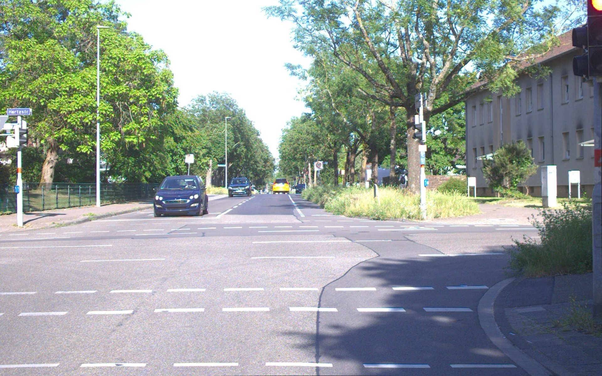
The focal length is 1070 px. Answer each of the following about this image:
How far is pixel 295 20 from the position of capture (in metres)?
38.8

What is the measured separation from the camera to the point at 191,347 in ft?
30.0

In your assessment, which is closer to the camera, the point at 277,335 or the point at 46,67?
the point at 277,335

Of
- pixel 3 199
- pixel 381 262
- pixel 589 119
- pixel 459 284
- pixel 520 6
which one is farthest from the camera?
pixel 589 119

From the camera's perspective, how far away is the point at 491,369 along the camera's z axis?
8266 millimetres

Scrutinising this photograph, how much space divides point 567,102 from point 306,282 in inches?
1665

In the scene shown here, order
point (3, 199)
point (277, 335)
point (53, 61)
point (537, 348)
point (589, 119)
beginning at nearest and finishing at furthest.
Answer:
point (537, 348)
point (277, 335)
point (3, 199)
point (589, 119)
point (53, 61)

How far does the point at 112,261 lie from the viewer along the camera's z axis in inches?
728

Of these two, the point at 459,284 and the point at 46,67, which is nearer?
the point at 459,284

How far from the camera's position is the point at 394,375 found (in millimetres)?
8019

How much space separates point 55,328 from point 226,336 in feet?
5.84

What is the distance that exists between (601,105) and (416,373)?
43.4m

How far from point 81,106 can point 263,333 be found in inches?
1655

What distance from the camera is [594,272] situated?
13.8 metres

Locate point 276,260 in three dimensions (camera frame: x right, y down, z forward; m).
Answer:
(-0.38, 1.28, 18.06)

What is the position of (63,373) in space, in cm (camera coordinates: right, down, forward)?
(-176, 140, 801)

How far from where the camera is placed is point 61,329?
10263 mm

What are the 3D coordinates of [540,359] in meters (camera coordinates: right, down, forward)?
(1.96, 1.42, 8.73)

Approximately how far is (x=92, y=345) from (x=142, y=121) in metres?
44.8

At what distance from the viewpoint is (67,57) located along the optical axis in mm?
51381

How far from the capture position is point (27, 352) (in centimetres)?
901

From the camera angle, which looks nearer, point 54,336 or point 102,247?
point 54,336

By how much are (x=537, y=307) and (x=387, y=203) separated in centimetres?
2315
